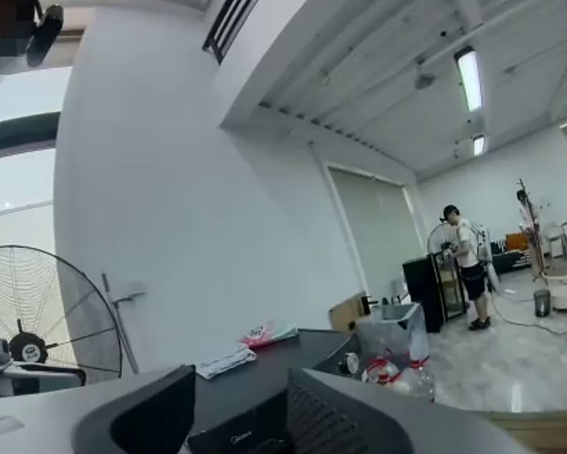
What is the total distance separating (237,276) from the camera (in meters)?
1.23

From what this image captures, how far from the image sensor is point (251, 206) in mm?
1498

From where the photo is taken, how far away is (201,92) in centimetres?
165.3

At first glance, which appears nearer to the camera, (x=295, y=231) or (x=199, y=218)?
(x=199, y=218)

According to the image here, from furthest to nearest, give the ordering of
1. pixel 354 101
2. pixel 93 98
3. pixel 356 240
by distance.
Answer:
pixel 356 240, pixel 354 101, pixel 93 98

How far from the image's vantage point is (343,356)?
0.52 metres

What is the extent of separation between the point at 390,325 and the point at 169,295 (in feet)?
4.98

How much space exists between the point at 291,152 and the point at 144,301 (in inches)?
70.88

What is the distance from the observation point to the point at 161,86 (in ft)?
4.64

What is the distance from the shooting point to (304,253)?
5.494 feet

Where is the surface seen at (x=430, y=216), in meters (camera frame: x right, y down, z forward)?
(3.255, -0.325, 4.356)

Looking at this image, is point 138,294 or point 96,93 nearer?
point 138,294

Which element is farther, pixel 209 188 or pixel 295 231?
pixel 295 231

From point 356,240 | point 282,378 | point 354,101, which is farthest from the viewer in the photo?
point 356,240

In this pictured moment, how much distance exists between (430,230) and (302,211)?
12.948 ft

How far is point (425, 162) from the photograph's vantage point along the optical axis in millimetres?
4340

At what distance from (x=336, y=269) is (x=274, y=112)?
158.2 centimetres

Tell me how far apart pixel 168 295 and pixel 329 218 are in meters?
1.60

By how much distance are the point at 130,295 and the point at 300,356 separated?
0.85 m

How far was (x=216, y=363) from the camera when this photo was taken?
22.10 inches

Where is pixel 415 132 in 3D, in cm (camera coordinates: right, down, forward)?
(206.8, -151.0, 305.2)

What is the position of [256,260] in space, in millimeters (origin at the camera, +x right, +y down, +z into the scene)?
(-176, 222, 1360)

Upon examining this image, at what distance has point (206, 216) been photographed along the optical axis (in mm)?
1249
